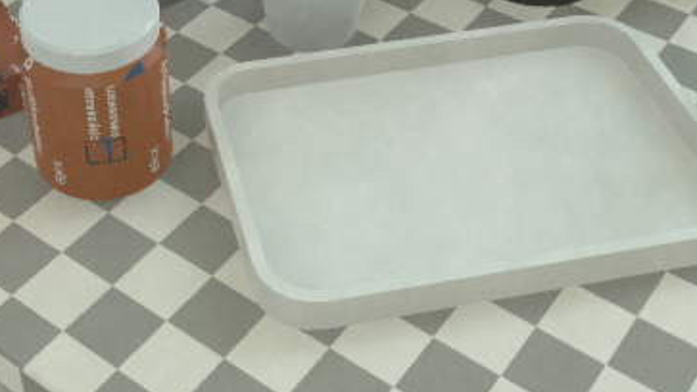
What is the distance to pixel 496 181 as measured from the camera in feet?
2.055

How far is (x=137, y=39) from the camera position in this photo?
0.536 m

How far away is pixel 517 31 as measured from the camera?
27.16 inches

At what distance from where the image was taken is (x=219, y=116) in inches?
24.46

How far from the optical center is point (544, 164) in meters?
0.638

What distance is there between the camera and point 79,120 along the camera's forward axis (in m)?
0.551

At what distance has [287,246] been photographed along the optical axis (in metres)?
0.584

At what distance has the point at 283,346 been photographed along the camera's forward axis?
1.787 feet

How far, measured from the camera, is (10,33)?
649 mm
